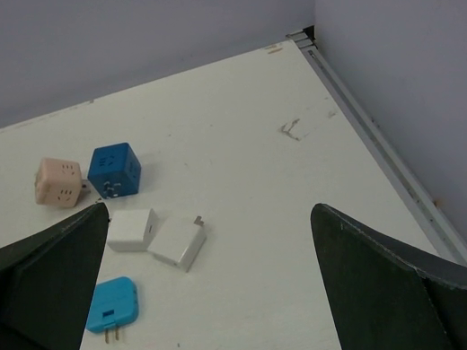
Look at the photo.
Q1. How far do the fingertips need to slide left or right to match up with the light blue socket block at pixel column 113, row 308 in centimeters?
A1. 11.6 left

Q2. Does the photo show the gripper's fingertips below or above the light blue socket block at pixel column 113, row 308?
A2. above

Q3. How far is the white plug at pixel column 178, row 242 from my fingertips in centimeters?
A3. 30.6

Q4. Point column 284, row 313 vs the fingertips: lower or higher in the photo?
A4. lower

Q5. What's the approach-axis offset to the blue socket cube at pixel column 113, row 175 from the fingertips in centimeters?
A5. 24.4

